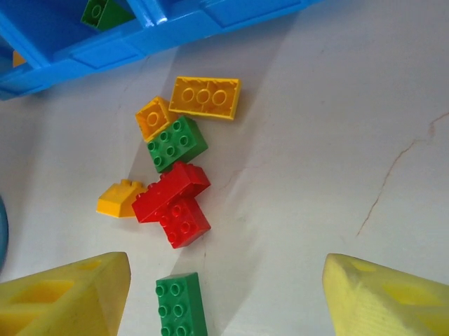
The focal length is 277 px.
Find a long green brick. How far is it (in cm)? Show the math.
Position in the image: (181, 304)
Endpoints: (158, 310), (202, 303)
Size in pixels = √((202 − 158)² + (310 − 303)²) = 45 px
Physical size ≈ 3.6 cm
Distance = focal length × physical size ÷ size in pixels = 277 × 3.6 ÷ 45 = 22.2 cm
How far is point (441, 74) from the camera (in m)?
0.174
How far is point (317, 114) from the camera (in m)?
0.207
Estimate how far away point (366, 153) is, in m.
0.189
